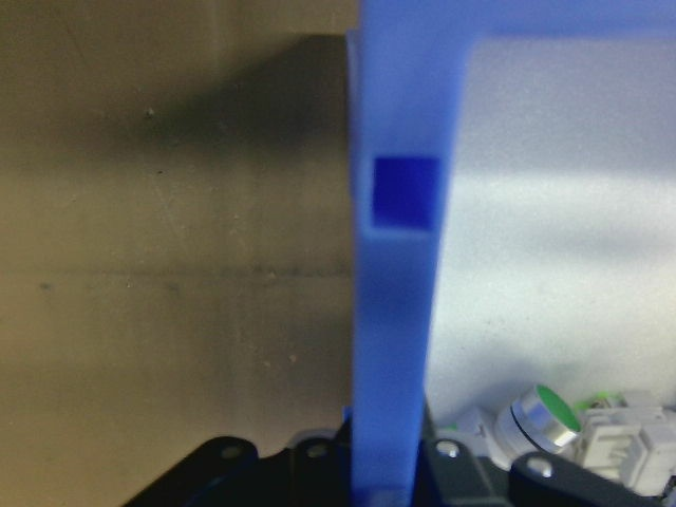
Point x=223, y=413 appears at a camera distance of 0.270 m.
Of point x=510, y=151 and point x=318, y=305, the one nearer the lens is point x=510, y=151.
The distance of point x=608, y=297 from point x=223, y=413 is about 0.202 m.
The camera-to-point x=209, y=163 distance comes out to 0.218 m.
